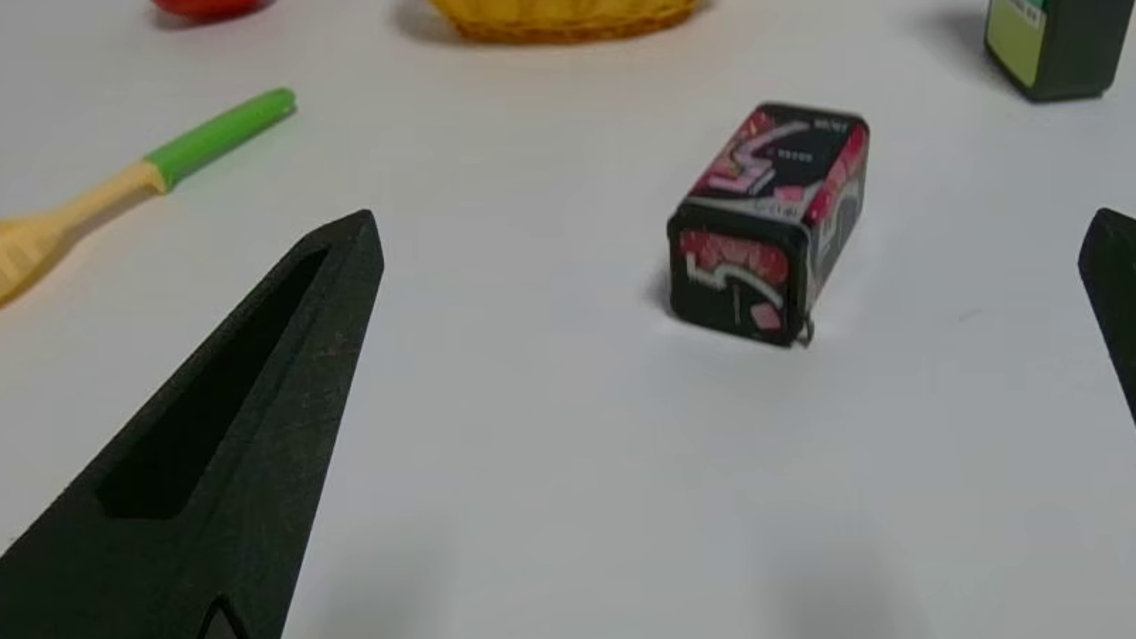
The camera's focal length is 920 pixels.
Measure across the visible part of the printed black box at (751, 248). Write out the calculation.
Physical size ≈ 8.0 cm
Opposite edges: (719, 331), (808, 107)
Size in pixels = √((808 - 719)² + (331 - 107)²) = 241 px
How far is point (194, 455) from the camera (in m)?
0.085
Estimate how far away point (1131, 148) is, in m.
0.365
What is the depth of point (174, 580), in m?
0.067
